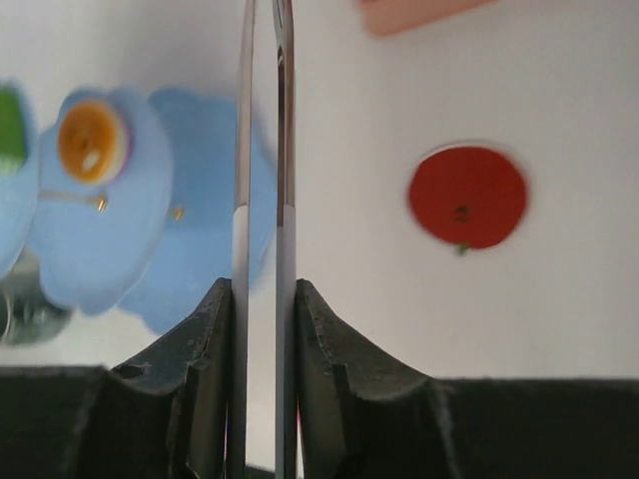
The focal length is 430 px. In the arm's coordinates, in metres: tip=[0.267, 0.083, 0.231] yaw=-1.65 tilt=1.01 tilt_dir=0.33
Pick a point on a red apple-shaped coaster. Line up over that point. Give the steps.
Red apple-shaped coaster: pixel (467, 190)
Spot straight below the gripper: (418, 261)
Offset right in the picture ≈ 0.036 m
Offset up in the picture ≈ 0.054 m
Picture right, in the arm's axes = (cos(yaw), sin(yaw)) = (cos(-1.65), sin(-1.65)) = (-0.079, -0.997)
Picture up, in the arm's axes = (-sin(yaw), cos(yaw)) = (0.997, -0.079)
Move = offset right × picture right + offset up × picture up = 0.036 × (-0.079, -0.997) + 0.054 × (0.997, -0.079) = (0.051, -0.040) m
New position = tip + move = (0.267, 0.083) + (0.051, -0.040) = (0.318, 0.043) m
Length of the move = √(0.051² + (-0.040)²) = 0.065 m
Already lined up (within 0.02 m)? 0.065 ≥ 0.02, so no
